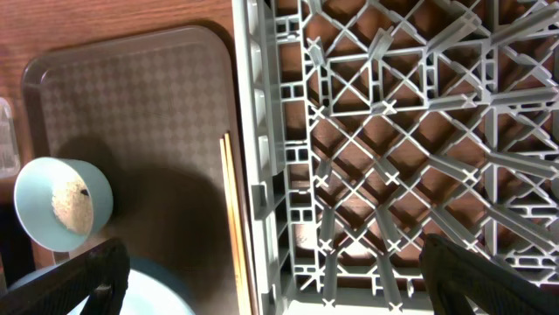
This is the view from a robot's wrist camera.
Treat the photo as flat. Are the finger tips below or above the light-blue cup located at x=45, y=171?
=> below
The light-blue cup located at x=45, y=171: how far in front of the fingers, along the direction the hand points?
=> 25.0 cm
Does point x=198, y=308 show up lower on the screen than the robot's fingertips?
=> yes
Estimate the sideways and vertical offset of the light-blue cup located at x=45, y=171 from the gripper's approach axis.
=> 30.2 cm to the left; 9.8 cm down
